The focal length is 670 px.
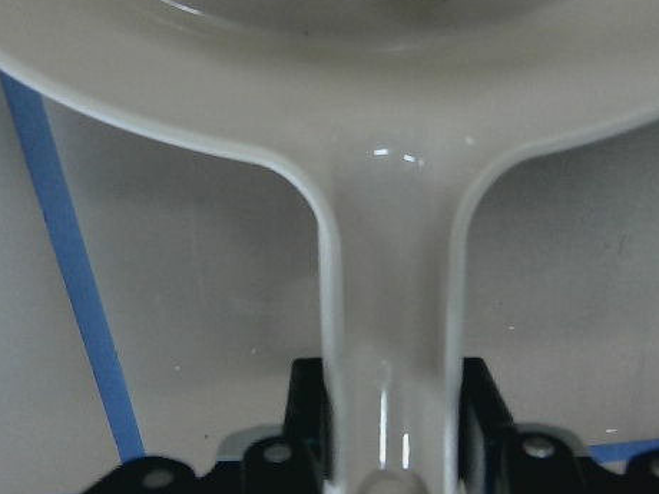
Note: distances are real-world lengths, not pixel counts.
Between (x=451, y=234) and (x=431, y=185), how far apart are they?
0.012m

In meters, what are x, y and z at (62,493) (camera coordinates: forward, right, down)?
(0.259, -0.101, 0.094)

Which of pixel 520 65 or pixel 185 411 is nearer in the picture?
pixel 520 65

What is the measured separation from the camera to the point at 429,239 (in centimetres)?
15.3

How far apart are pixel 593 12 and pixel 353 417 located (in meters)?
0.120

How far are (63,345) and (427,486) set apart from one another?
0.134 meters

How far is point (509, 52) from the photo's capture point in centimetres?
17.4

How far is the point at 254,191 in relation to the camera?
0.203 m

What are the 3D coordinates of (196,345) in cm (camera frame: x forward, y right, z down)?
(22.9, -4.5, 3.3)

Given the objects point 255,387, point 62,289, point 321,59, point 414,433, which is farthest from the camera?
point 255,387

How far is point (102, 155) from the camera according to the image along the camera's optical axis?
19.6 cm

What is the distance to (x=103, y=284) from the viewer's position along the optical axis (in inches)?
8.52

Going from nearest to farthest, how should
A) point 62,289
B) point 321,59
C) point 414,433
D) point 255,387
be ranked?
point 414,433 → point 321,59 → point 62,289 → point 255,387

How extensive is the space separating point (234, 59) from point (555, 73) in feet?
0.267

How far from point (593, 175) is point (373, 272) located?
90 mm

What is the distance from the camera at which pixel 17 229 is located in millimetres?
207

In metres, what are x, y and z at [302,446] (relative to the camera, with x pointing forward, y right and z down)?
(0.114, -0.004, 0.033)

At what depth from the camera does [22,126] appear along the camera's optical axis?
192 mm

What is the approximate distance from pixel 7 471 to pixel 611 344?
0.735ft

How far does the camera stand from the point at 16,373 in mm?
232

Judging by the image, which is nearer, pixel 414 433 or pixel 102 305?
pixel 414 433

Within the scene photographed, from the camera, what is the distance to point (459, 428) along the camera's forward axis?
0.152 m
